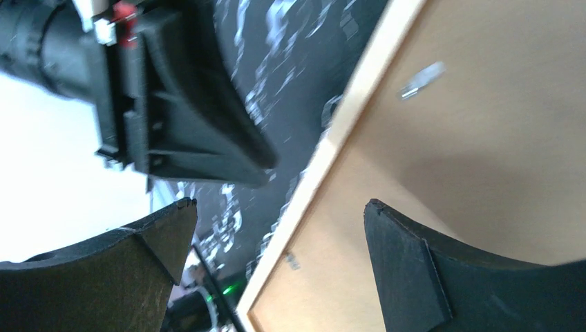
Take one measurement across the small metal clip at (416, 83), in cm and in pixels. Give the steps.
Real size ≈ 2.6 cm
Opposite edges: (399, 96), (443, 63)
Size in the image = √((443 - 399)² + (96 - 63)²) = 55 px
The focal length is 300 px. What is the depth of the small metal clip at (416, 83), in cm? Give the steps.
Distance = focal length · real size / size in the image = 300 · 2.6 / 55 = 14.2 cm
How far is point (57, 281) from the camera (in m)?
0.061
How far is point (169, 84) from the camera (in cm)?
14.5
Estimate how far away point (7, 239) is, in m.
0.515
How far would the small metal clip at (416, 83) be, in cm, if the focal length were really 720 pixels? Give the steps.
Distance = focal length · real size / size in the image = 720 · 2.6 / 55 = 34.0 cm
